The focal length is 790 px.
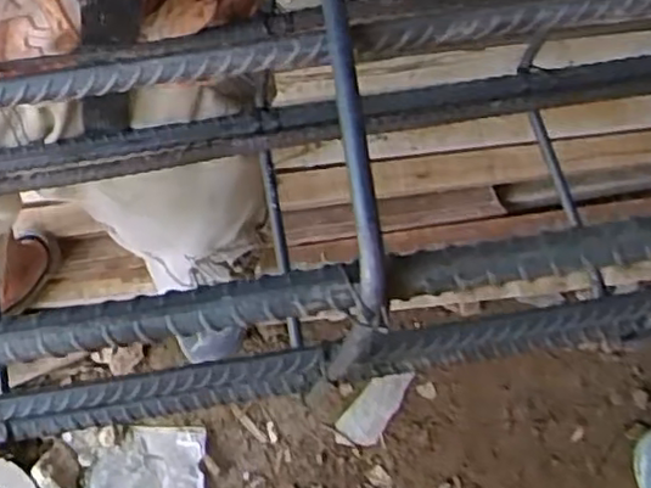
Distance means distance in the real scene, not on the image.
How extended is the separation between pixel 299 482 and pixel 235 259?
73.0 centimetres

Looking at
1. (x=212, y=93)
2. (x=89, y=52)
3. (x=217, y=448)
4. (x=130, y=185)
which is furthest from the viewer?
(x=217, y=448)

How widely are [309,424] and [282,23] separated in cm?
100.3

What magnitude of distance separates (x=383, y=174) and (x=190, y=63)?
1076 mm

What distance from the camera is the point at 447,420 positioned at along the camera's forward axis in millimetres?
1302

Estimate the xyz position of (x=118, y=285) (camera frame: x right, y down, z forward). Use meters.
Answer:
(-0.329, 0.066, 1.220)

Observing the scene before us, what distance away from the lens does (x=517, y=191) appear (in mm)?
1366

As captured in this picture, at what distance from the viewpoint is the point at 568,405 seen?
4.525 feet

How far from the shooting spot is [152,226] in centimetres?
54.8

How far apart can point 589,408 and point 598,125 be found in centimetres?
46.2

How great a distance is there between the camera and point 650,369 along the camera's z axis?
1401 mm

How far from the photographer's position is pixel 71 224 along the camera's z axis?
1.191 metres

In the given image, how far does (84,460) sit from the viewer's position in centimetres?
119.4

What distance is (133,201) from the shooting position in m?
0.500

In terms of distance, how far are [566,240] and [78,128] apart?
0.887 feet

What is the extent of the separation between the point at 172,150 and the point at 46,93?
0.205 meters

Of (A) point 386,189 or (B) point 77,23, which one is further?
(A) point 386,189

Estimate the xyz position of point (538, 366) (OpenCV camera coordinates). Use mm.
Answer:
(351, 207, 1408)

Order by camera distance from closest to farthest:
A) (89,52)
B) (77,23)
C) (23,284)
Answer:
1. (77,23)
2. (89,52)
3. (23,284)

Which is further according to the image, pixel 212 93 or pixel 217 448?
pixel 217 448

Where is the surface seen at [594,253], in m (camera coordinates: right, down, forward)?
(0.074, 0.003, 0.236)

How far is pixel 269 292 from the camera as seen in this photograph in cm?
22.0

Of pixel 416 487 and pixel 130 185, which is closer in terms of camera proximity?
pixel 130 185
